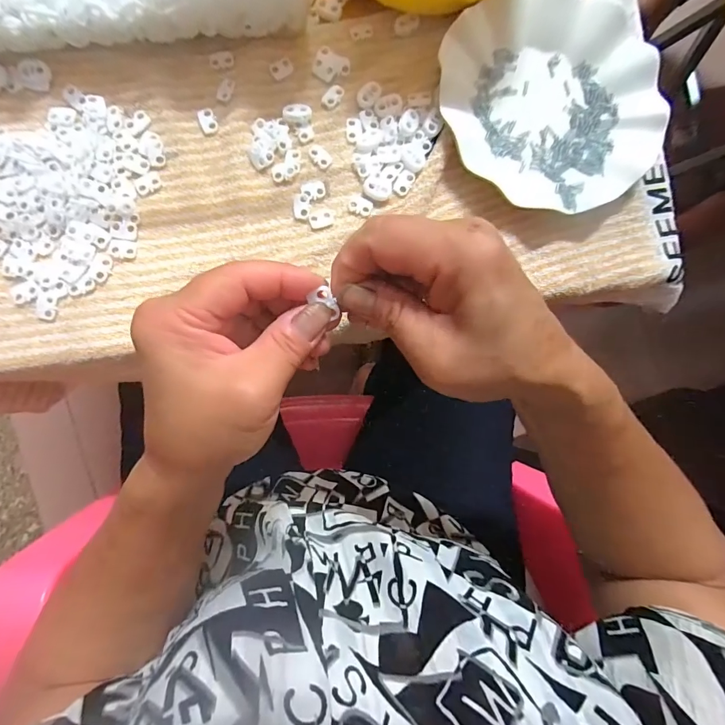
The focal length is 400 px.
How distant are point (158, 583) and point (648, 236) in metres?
0.446

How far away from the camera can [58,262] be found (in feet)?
0.900

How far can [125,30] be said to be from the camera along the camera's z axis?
26.2 centimetres

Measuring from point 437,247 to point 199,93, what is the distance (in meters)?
0.264

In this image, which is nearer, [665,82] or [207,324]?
[207,324]

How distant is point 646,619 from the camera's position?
0.763 feet

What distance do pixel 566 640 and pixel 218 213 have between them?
33.4cm

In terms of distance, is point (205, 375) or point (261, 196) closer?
point (205, 375)

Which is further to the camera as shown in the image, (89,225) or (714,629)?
(89,225)

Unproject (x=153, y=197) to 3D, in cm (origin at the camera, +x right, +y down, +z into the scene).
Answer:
(-15.8, -12.4, 28.8)

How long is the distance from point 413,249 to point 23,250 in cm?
28.8

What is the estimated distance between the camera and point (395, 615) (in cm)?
20.7

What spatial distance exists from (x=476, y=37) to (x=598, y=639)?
1.387 ft

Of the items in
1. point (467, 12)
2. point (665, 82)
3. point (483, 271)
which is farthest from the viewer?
point (665, 82)

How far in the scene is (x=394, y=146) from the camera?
12.33 inches

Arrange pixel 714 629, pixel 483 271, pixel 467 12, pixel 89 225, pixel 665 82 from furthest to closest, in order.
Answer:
1. pixel 665 82
2. pixel 467 12
3. pixel 89 225
4. pixel 714 629
5. pixel 483 271

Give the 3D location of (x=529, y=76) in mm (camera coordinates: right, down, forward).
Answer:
(139, -241, 334)

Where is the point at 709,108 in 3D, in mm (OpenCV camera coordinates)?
(733, -540, 867)

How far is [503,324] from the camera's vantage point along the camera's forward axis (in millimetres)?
154

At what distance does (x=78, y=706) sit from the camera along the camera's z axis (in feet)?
0.648

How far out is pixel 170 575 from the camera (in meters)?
0.228

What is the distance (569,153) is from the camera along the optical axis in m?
0.336

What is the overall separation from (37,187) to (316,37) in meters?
0.240
